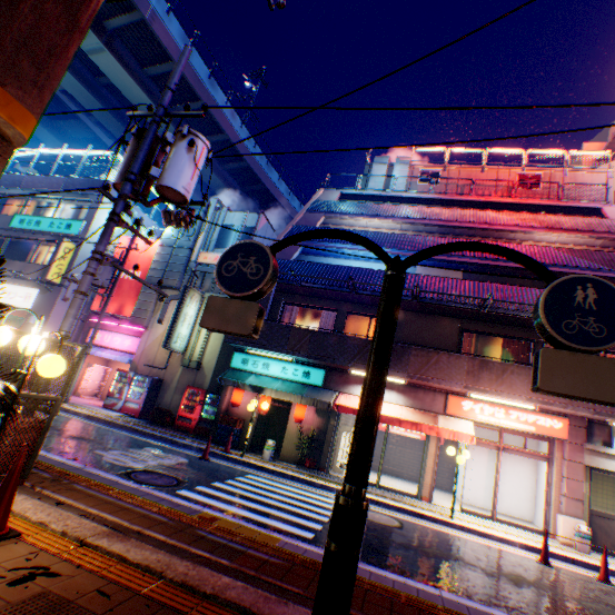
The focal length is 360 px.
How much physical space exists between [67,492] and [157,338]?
15.0 meters

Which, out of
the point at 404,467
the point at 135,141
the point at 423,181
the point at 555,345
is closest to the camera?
the point at 555,345

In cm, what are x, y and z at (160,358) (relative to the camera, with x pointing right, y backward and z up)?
(-793, -1948, -279)

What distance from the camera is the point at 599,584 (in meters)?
8.21

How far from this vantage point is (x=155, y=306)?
20554 mm

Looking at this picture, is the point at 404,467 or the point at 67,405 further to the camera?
the point at 404,467

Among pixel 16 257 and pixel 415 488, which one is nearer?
pixel 415 488

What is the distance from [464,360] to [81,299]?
465 inches

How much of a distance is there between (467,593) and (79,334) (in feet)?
75.9

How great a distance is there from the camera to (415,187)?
23971 mm

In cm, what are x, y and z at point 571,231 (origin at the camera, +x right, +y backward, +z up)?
(1321, -1751, 378)

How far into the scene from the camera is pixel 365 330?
15940 millimetres

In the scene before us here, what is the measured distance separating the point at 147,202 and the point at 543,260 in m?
15.8

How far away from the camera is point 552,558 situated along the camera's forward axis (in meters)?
9.55

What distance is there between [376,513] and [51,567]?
29.4ft

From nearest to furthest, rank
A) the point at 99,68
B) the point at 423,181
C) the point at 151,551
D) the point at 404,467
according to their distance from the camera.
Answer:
the point at 151,551, the point at 404,467, the point at 423,181, the point at 99,68

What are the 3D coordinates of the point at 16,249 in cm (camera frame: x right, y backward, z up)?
(-1866, -2363, 368)

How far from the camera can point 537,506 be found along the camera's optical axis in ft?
45.2

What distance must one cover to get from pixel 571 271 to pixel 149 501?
56.2 feet

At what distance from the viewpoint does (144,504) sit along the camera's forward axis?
5.90 metres

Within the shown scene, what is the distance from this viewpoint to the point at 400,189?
2361 centimetres

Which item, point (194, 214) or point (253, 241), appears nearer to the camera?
point (253, 241)

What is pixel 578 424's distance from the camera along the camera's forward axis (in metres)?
12.0
